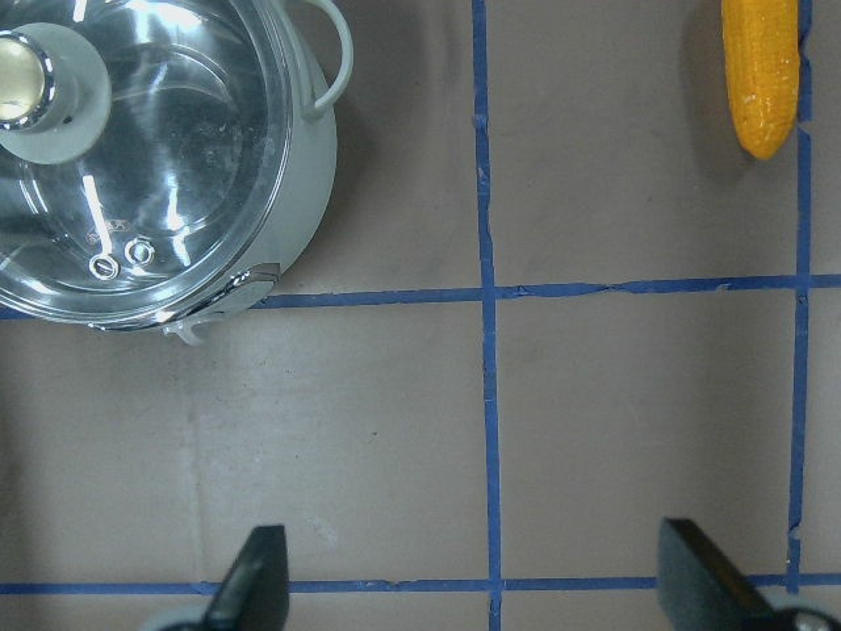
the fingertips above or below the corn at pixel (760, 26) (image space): below
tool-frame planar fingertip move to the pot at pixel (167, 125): 6.4 in left, then 5.9 in up
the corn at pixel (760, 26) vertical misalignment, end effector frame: 8.9 in up
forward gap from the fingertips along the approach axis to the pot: 8.3 in
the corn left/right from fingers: 8.3 in right
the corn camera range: 15.8 in
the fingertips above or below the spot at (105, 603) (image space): above
